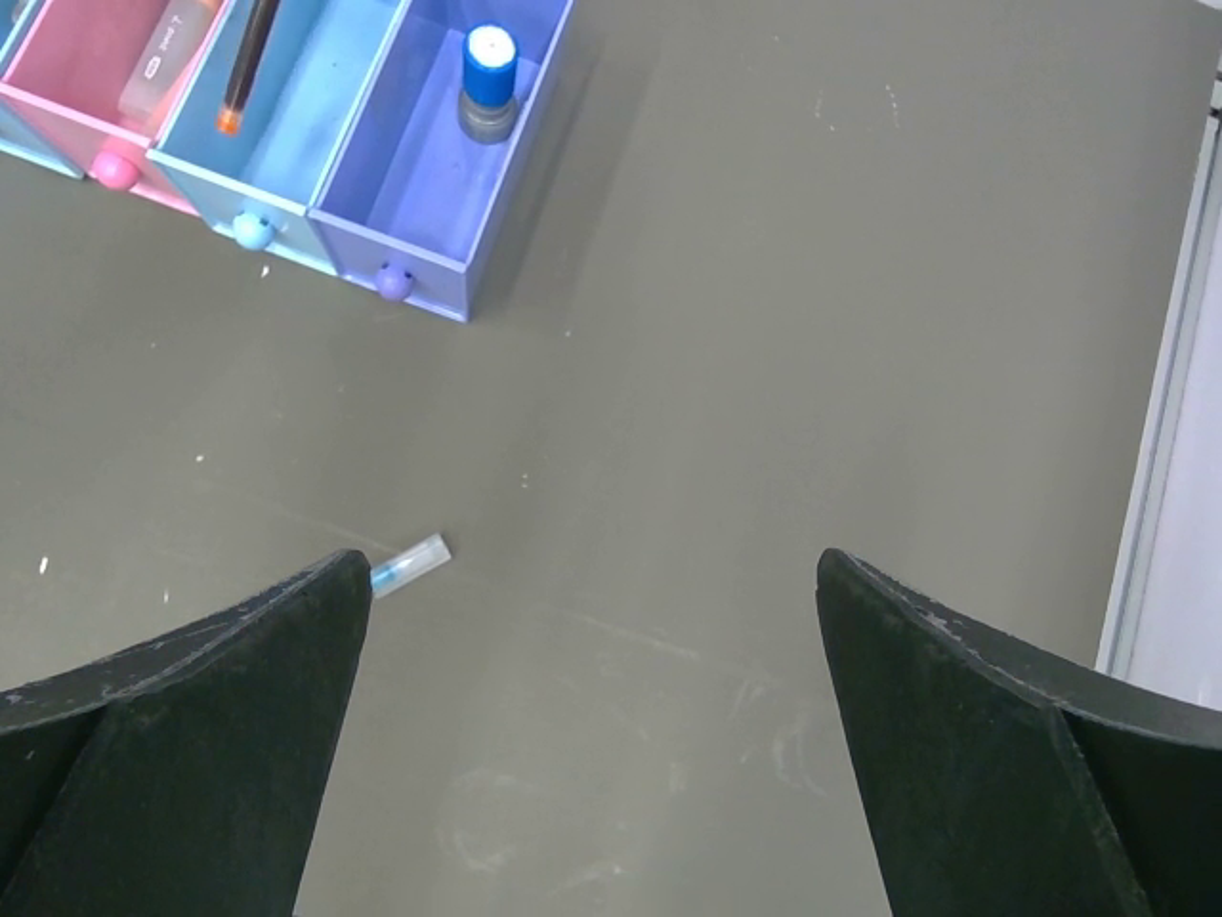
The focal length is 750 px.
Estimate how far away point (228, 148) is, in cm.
38.4
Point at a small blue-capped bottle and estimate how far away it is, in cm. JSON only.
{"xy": [489, 48], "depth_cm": 36.7}
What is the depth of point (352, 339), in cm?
40.6
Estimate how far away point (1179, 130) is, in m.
0.492
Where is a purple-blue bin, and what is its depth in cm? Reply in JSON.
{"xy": [413, 199], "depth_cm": 41.7}
